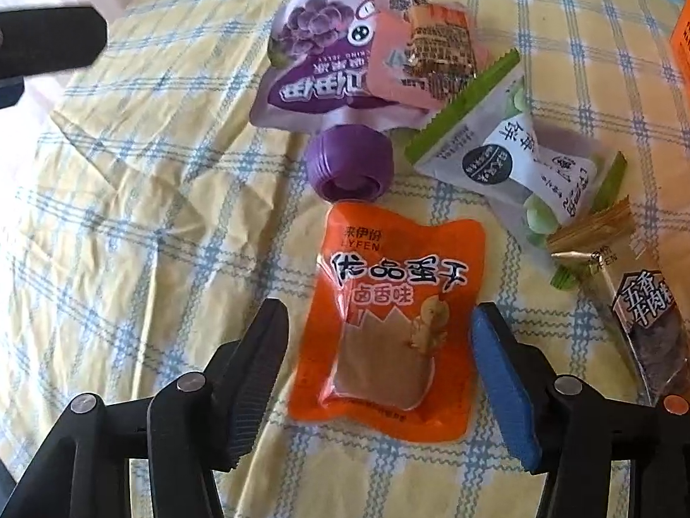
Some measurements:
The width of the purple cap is 3.1 cm.
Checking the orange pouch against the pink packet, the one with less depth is the orange pouch.
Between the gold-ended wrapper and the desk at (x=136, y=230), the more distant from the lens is the desk.
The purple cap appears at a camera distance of 13.1 cm.
